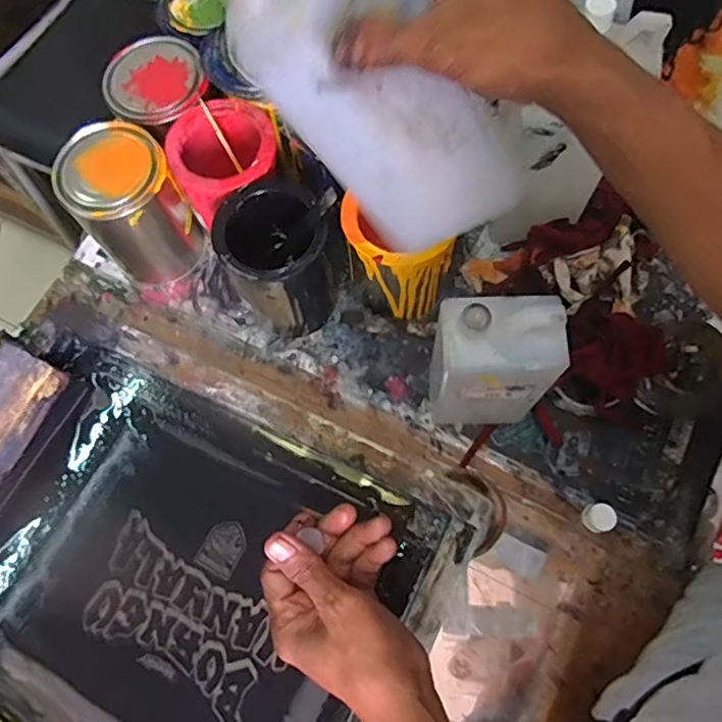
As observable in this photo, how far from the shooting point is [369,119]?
0.328 metres

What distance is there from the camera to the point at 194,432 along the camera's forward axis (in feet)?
1.960

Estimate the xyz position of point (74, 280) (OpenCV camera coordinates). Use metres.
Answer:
(-0.338, -0.095, 0.680)

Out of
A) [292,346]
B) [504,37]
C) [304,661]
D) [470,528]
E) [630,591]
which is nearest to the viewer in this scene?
[504,37]

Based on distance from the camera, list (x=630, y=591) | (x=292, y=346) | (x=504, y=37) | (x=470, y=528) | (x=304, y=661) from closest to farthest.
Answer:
(x=504, y=37)
(x=304, y=661)
(x=470, y=528)
(x=630, y=591)
(x=292, y=346)

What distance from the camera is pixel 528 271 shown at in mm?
648

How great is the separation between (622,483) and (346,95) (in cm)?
46.5

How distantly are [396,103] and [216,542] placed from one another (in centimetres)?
42.5

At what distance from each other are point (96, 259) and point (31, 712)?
46.9 cm

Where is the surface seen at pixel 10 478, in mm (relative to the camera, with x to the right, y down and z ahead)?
(-350, 118, 574)

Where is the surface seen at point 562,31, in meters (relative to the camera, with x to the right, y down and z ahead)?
(0.095, -0.156, 0.271)

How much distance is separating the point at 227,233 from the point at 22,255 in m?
1.320

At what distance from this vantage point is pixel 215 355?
64.5cm

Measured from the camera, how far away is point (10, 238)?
5.212 feet

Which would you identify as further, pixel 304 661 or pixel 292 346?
pixel 292 346

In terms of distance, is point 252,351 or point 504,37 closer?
point 504,37

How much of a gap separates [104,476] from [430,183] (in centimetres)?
44.1

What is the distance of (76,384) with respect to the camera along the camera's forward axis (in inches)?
24.24

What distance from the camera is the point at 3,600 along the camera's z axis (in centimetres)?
54.9

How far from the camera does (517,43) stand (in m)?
0.268

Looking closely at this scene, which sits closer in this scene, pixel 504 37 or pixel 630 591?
pixel 504 37

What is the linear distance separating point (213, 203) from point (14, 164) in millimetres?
606

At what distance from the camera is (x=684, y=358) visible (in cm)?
60.6
